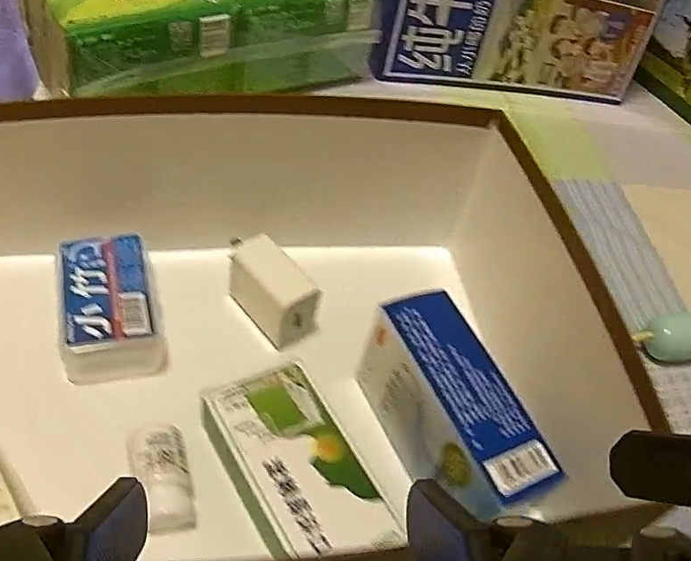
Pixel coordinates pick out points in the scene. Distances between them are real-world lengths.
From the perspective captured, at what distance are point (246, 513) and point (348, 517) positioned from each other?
0.186 feet

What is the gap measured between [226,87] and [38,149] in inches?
8.18

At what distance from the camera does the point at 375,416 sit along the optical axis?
360 mm

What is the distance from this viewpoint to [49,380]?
1.101 ft

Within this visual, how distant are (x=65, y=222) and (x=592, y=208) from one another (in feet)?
1.349

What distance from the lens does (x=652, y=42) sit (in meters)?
0.681

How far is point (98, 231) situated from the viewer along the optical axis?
15.23 inches

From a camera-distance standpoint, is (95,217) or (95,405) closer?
(95,405)

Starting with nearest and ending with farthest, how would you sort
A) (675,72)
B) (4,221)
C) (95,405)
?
(95,405) < (4,221) < (675,72)

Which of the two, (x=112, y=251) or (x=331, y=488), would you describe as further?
(x=112, y=251)

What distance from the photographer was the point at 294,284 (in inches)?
14.19

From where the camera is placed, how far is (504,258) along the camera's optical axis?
0.385 m

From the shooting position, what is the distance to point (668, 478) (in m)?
0.160

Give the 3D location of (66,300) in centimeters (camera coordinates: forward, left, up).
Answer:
(33.5, 15.0, -1.0)

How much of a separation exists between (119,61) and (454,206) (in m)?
0.255

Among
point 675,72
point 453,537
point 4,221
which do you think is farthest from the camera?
point 675,72

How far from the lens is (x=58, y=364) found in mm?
343

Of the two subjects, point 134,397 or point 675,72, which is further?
point 675,72

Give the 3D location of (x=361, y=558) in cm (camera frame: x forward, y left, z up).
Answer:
(19.0, -0.6, -8.5)

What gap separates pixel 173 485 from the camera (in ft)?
0.945

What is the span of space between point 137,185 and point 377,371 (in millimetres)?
173

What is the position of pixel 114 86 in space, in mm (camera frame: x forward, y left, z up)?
(445, 164, 144)

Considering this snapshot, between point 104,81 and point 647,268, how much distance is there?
0.439m
